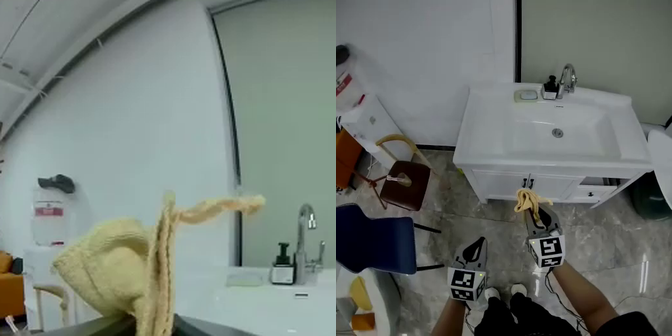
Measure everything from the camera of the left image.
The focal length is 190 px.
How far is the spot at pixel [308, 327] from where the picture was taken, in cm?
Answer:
Close to 30.0 centimetres.
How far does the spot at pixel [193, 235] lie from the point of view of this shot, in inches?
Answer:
31.7 inches, roughly.
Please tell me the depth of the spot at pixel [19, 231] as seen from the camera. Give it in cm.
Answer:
It's roughly 180.5 centimetres from the lens.
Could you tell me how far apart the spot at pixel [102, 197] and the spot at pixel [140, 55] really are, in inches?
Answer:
Close to 42.0 inches.
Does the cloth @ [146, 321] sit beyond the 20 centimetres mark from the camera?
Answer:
No.
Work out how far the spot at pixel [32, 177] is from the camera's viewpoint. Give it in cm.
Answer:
Looks like 185.9 centimetres.
